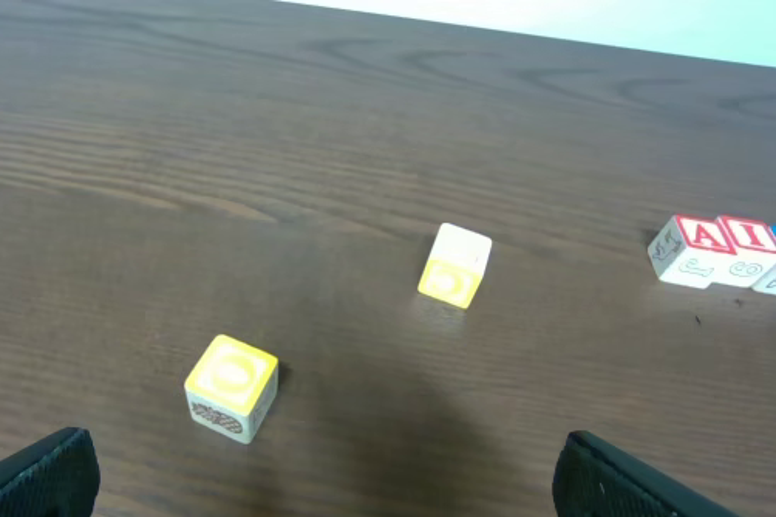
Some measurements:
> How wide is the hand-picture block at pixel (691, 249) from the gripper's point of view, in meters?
Close to 0.045m.
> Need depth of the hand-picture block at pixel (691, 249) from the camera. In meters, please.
0.292m.
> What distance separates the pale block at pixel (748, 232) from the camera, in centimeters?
Close to 30.3cm.
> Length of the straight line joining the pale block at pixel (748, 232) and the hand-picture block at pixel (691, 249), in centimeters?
I get 4.6cm.
